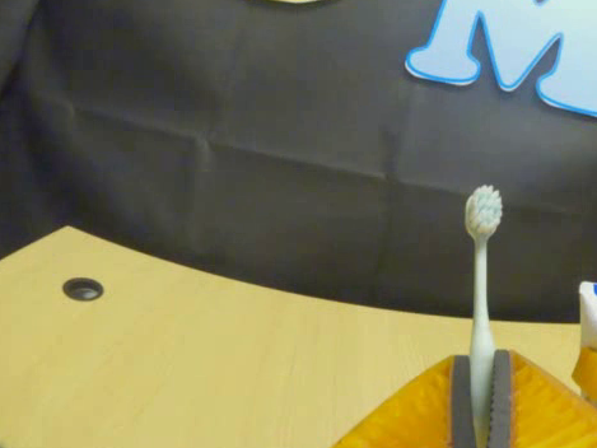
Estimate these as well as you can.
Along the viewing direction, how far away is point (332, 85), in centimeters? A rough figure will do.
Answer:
64 centimeters
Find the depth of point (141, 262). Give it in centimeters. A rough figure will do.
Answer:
57 centimeters
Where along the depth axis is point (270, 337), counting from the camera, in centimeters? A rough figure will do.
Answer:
46 centimeters
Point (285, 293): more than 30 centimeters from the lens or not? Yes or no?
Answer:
yes
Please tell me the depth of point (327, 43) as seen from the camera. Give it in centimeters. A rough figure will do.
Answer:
63 centimeters
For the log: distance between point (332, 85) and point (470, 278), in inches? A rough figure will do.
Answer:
18 inches
